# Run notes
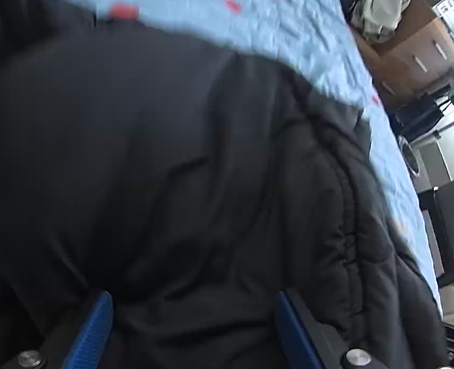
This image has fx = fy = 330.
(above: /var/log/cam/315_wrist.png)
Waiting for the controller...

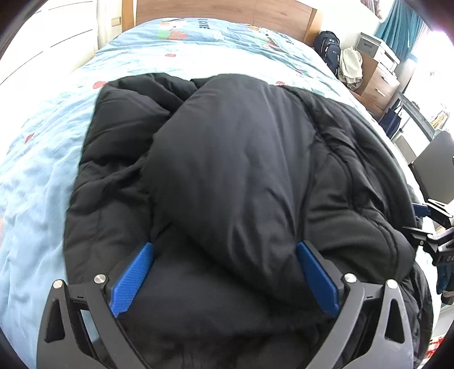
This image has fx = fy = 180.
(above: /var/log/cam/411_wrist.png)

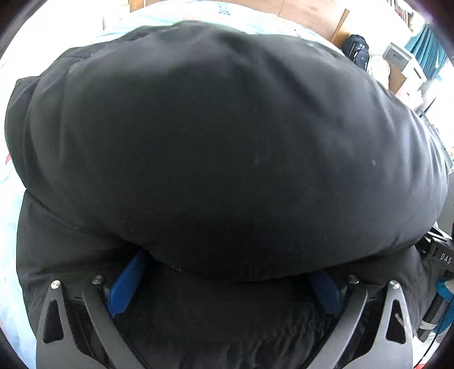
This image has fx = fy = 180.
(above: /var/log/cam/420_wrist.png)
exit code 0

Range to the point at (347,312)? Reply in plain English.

It's roughly 4.6 cm from the lens.

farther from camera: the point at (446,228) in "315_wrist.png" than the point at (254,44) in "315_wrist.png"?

yes

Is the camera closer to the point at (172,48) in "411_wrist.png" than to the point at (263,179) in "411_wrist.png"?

no

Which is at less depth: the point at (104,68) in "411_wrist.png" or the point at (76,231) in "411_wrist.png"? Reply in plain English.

The point at (76,231) in "411_wrist.png" is the nearer one.

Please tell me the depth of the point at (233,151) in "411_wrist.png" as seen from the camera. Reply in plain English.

About 10.4 cm from the camera.

